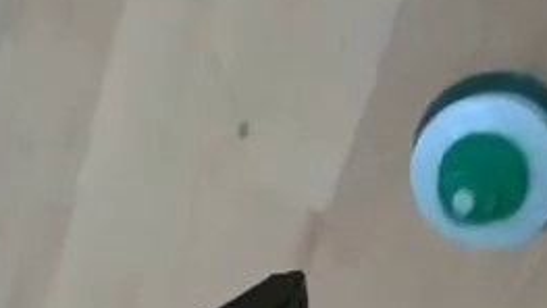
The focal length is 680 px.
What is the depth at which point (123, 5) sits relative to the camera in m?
0.25

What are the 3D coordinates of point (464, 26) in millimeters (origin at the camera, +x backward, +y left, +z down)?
(-204, -60, -40)

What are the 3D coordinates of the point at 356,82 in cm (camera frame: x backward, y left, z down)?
(-22.2, -2.8, -2.4)

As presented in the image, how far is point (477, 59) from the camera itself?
20.4 centimetres

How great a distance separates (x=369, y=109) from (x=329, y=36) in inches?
1.07

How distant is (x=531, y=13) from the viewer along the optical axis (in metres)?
0.20

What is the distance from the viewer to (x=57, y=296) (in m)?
0.29

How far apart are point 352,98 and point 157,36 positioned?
0.07m

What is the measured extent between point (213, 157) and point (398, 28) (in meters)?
0.08

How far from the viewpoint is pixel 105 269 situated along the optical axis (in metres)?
0.28

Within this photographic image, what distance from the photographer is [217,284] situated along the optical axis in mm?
258

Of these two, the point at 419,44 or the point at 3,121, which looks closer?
the point at 419,44

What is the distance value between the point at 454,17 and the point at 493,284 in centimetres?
8.8

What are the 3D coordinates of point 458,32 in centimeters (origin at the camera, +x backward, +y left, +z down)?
(-20.5, -5.8, -3.8)

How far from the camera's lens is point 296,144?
0.772 ft

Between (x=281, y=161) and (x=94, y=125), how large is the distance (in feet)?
0.25

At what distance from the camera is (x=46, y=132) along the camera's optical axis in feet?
0.91

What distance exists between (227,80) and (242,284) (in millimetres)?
74

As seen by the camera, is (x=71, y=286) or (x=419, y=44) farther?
(x=71, y=286)

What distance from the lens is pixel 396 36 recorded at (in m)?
0.21
